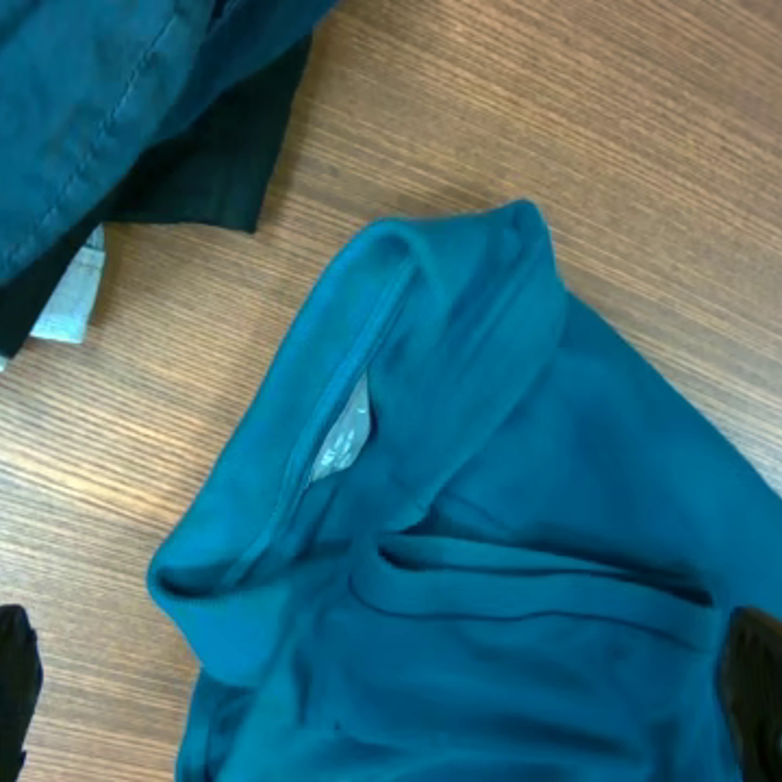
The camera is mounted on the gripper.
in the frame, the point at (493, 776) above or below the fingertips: below
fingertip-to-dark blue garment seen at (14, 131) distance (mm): 153
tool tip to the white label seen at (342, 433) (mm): 178
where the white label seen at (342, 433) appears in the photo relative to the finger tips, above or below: above
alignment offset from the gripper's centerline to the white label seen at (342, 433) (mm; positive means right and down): -16, 61
